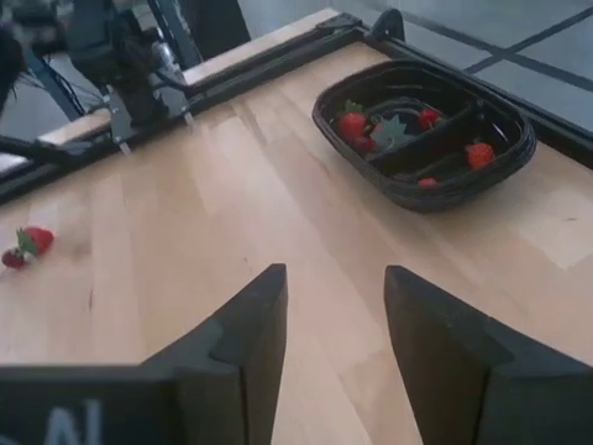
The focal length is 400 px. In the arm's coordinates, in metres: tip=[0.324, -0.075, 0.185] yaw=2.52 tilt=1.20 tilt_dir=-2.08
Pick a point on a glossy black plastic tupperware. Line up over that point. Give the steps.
Glossy black plastic tupperware: pixel (434, 142)
Going straight down, the gripper lands: below the picture
Offset right in the picture ≈ 0.080 m
Offset up in the picture ≈ 0.279 m
Picture right, in the arm's axes = (cos(yaw), sin(yaw)) = (cos(2.52), sin(2.52)) = (-0.813, 0.582)
Picture up, in the arm's axes = (-sin(yaw), cos(yaw)) = (-0.582, -0.813)
Move = offset right · picture right + offset up · picture up = 0.080 · (-0.813, 0.582) + 0.279 · (-0.582, -0.813) = (-0.227, -0.180) m
Goal = tip + move = (0.324, -0.075) + (-0.227, -0.180) = (0.097, -0.255) m
Distance to move = √((-0.227)² + (-0.180)²) = 0.290 m
Lined up before the move (within 0.02 m)? 0.290 ≥ 0.02, so no
